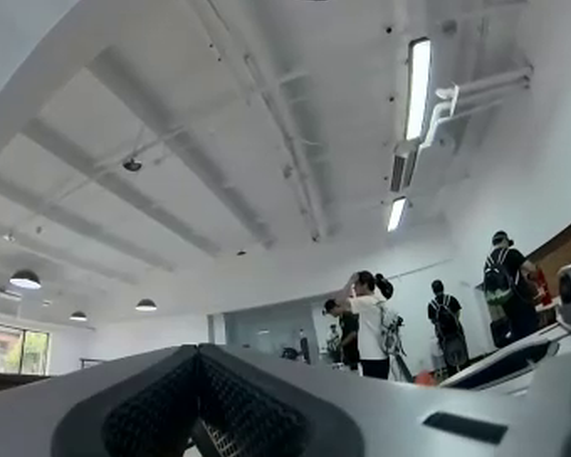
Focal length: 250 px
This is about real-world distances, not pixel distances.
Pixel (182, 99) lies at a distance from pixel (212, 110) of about 1.2 ft.
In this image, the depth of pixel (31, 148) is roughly 7.0 ft.
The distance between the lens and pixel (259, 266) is 20.2 ft.
